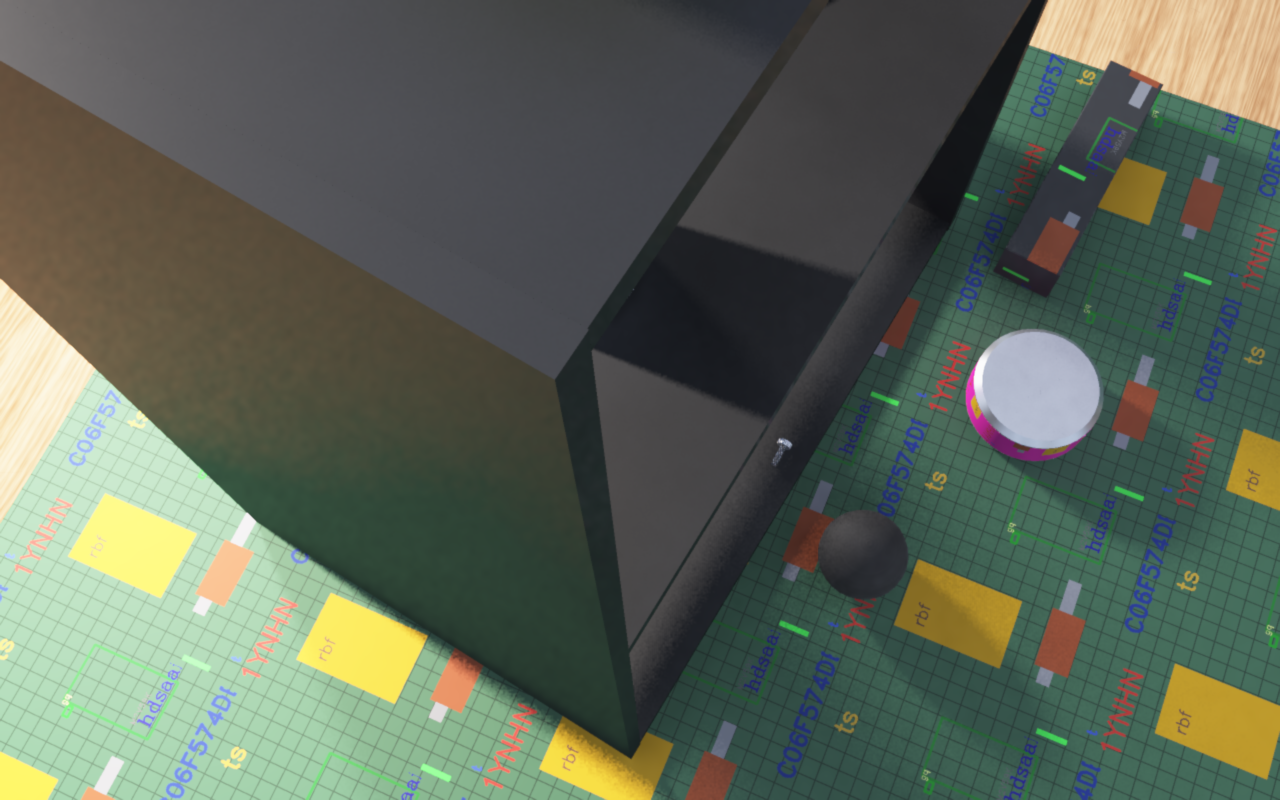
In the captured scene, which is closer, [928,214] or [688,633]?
[688,633]

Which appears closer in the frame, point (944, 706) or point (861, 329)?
point (944, 706)

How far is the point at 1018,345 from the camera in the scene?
894mm

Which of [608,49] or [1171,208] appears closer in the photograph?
[608,49]

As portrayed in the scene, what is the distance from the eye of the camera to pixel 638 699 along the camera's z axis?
2.754 ft

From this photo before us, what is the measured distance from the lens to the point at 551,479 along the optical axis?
300mm

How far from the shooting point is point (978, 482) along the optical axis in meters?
0.90

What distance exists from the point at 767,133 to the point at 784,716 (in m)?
0.40

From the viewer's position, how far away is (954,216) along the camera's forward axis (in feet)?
3.12

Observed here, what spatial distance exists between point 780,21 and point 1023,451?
2.207ft

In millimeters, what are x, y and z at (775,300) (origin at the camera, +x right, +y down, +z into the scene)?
(59, -43, 586)

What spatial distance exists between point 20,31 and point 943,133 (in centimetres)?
44.2

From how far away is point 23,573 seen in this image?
885 mm

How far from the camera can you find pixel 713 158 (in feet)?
0.84

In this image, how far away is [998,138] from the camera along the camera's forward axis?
39.00 inches

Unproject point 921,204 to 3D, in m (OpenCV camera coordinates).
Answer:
(0.200, -0.139, 0.953)

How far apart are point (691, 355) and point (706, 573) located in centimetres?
31.8
